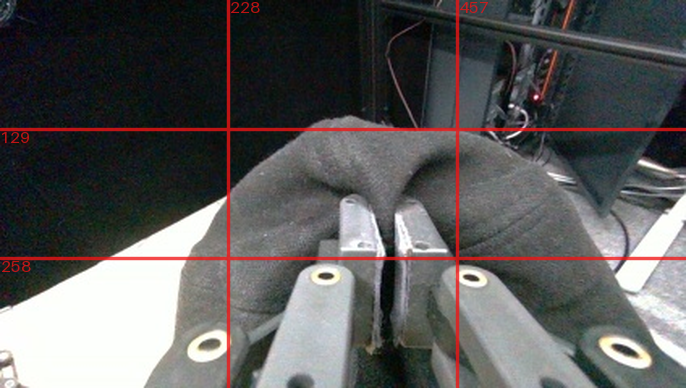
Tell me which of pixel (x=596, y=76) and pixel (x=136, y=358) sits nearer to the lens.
pixel (x=136, y=358)

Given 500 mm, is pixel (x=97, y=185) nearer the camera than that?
no

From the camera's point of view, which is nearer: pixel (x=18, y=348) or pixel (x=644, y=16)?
pixel (x=18, y=348)

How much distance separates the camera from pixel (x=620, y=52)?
about 775 mm

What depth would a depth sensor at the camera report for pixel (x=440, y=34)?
about 1210 mm

